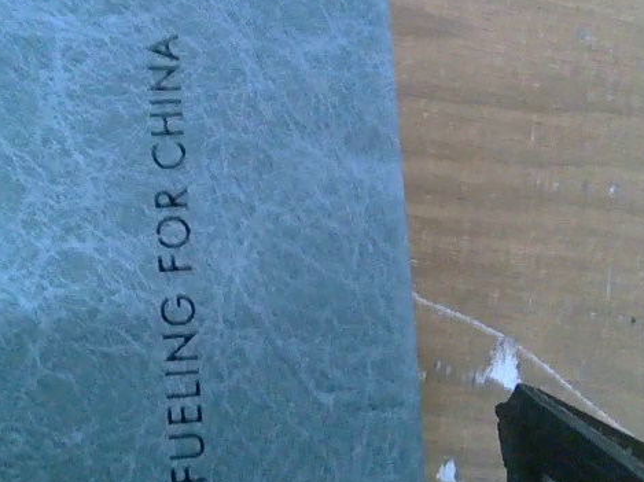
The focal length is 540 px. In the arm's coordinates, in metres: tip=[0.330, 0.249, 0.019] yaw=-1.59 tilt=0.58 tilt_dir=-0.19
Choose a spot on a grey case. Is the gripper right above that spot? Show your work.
Grey case: pixel (172, 356)
Spot straight below the gripper: (245, 423)
Offset right in the image ≈ -0.012 m
Offset up in the image ≈ 0.014 m
Image right, in the arm's axes = (cos(yaw), sin(yaw)) = (cos(-1.59), sin(-1.59)) = (-0.019, -1.000)
Image up, in the arm's axes = (-sin(yaw), cos(yaw)) = (1.000, -0.019)
Move = offset right * image right + offset up * image up = -0.012 * (-0.019, -1.000) + 0.014 * (1.000, -0.019) = (0.014, 0.012) m
Target = tip + move = (0.330, 0.249) + (0.014, 0.012) = (0.344, 0.261) m
Distance to move = sqrt(0.014^2 + 0.012^2) = 0.018 m
Lined up (within 0.02 m)? 0.018 < 0.02, so yes
